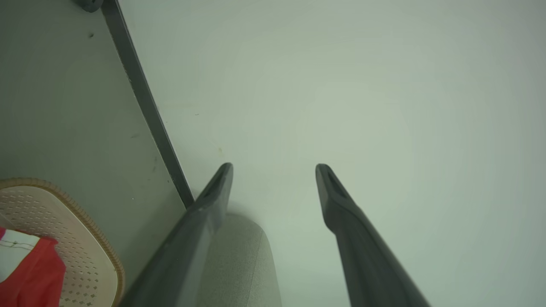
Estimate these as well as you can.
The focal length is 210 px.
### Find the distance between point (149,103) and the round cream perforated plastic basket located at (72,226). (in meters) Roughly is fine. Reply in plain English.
Somewhere around 0.39 m.

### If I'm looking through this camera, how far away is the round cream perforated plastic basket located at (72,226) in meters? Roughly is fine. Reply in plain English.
Roughly 0.30 m from the viewpoint.

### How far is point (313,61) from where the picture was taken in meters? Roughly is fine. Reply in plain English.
I'd estimate 0.49 m.

